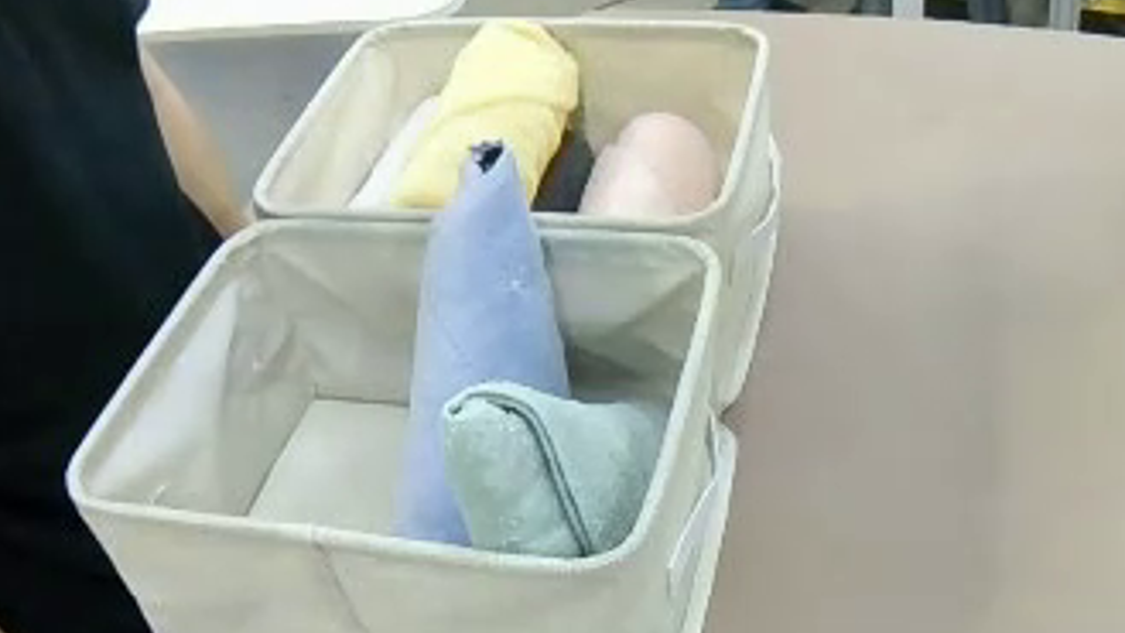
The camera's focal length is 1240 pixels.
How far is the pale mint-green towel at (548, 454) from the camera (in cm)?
50.2
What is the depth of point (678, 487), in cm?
54.0
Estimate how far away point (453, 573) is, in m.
0.49
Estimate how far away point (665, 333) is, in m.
0.66
